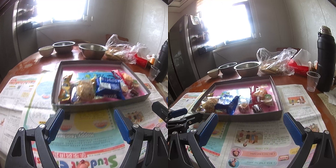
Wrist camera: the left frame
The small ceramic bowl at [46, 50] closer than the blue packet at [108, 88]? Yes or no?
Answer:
No
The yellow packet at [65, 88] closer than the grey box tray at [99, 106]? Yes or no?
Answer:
No
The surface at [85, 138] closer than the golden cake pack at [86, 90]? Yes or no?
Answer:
Yes
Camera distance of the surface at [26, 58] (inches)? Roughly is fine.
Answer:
19 inches
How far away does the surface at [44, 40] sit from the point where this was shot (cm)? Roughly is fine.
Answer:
110 centimeters
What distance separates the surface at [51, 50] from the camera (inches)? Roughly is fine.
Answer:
18 inches
